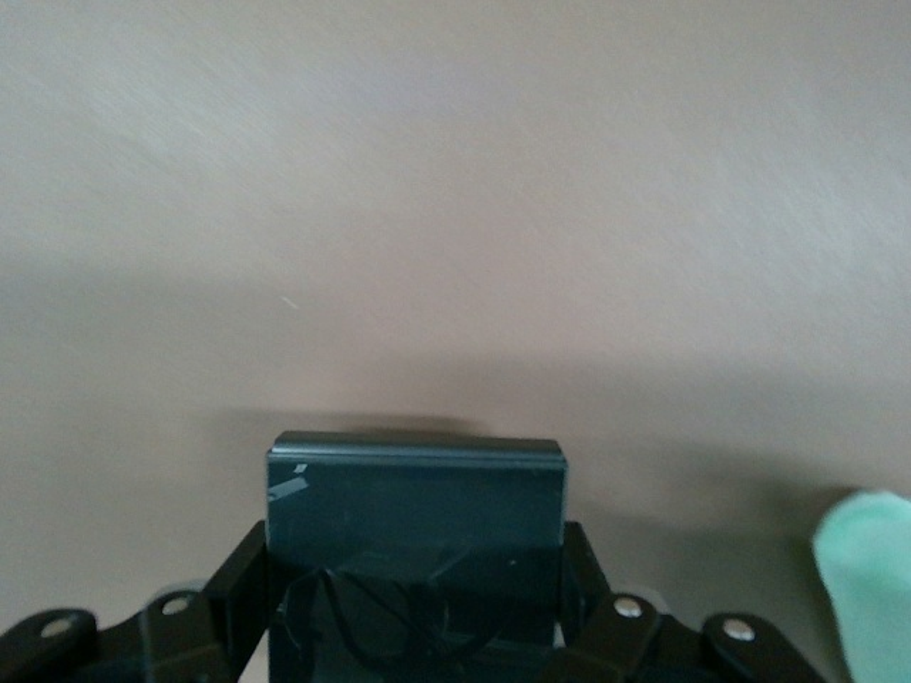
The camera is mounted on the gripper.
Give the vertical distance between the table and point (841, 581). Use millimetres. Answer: 19mm
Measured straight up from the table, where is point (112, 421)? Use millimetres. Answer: 0mm
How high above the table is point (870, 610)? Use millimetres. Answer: 31mm
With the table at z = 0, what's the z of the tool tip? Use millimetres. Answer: 17mm
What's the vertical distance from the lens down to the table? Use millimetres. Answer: 170mm
